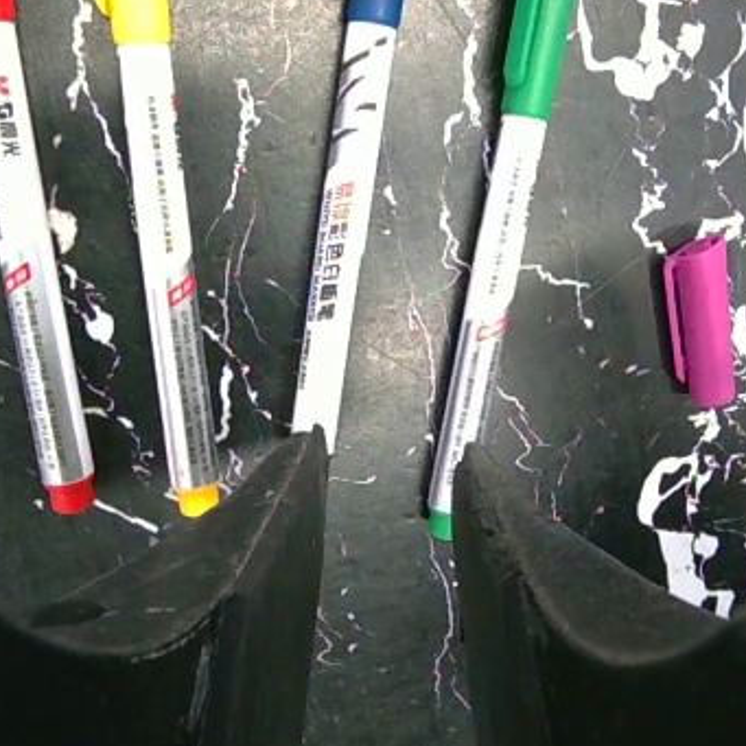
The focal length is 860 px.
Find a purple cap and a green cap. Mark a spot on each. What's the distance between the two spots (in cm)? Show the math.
Purple cap: pixel (696, 270), depth ≈ 20.1 cm
Green cap: pixel (545, 7), depth ≈ 17.6 cm
Offset in the image plane ≈ 6.5 cm
Depth offset = 20.1 - 17.6 = 2.5 cm
Distance = √(offset in the image plane² + depth offset²) = √(6.5² + 2.5²) = 7.0 cm
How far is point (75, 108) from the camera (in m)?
0.17
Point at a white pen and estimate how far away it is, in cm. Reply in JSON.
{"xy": [375, 7], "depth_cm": 16.9}
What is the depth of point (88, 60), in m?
0.17
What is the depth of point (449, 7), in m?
0.18
